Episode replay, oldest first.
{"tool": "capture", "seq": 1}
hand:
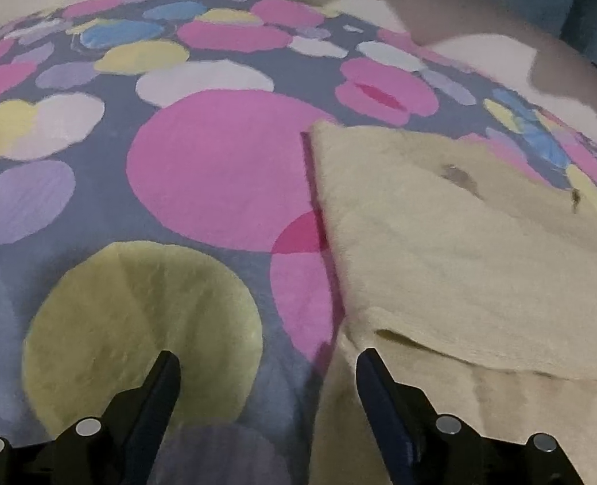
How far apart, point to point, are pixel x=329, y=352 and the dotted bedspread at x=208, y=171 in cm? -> Approximately 12.0 centimetres
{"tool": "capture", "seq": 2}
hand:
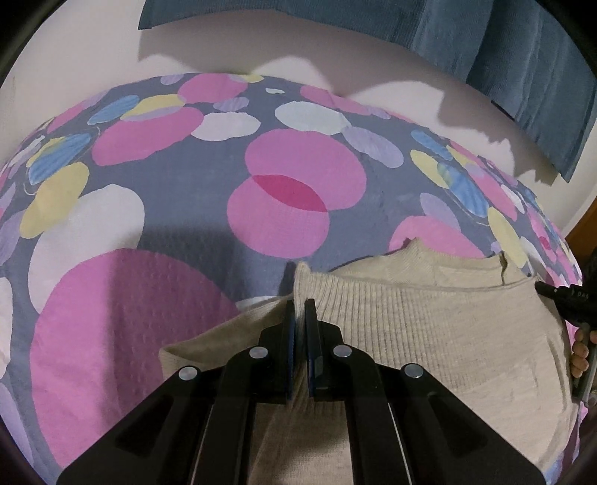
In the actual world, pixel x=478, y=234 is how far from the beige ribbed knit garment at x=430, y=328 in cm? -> Approximately 16.6 centimetres
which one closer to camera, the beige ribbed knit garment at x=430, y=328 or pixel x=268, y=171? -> The beige ribbed knit garment at x=430, y=328
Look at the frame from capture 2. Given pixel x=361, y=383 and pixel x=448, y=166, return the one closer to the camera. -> Pixel x=361, y=383
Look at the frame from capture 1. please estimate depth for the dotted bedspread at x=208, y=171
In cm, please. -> Approximately 19.3 centimetres
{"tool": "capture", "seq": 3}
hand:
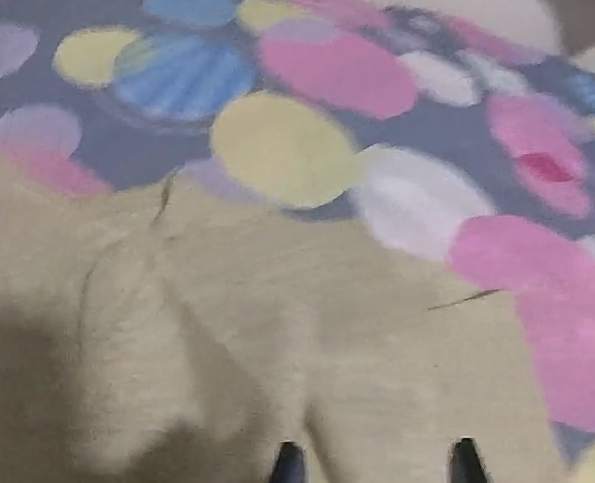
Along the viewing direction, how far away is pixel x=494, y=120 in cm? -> Approximately 45.2 centimetres
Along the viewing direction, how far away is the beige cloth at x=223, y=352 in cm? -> Approximately 22.0 centimetres
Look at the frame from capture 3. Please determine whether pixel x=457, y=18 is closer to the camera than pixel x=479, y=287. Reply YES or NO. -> NO
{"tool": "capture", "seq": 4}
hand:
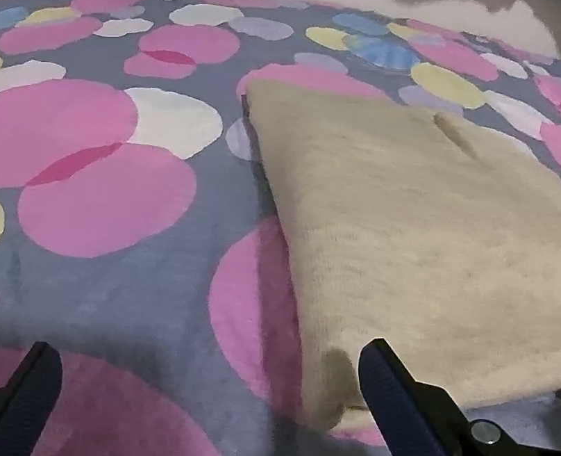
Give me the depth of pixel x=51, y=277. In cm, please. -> Approximately 17.9 centimetres
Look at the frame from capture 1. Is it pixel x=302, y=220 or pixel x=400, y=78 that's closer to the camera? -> Pixel x=302, y=220
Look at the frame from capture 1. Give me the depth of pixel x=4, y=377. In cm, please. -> Approximately 9.0 centimetres
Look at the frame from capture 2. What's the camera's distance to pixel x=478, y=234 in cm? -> Approximately 21.4 centimetres
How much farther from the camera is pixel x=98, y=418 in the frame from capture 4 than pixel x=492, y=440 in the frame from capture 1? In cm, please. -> 5.9 centimetres
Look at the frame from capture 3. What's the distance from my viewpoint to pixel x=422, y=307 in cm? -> Approximately 26.4 centimetres
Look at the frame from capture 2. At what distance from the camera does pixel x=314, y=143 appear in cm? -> Approximately 23.3 centimetres
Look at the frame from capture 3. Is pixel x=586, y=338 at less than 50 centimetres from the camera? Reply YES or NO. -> YES
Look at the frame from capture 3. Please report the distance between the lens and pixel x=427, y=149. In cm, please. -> Approximately 38.4 centimetres
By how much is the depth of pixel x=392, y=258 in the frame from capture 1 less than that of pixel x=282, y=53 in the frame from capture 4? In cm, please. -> 28.6 centimetres
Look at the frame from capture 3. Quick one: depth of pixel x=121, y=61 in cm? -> Approximately 35.5 centimetres
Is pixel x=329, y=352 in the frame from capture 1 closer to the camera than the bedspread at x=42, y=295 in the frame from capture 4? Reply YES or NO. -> YES
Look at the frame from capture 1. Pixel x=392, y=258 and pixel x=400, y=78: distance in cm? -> Approximately 30.9 centimetres
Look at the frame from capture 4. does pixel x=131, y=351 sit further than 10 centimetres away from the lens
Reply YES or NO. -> YES
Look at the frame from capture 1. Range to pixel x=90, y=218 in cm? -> Approximately 15.2 centimetres
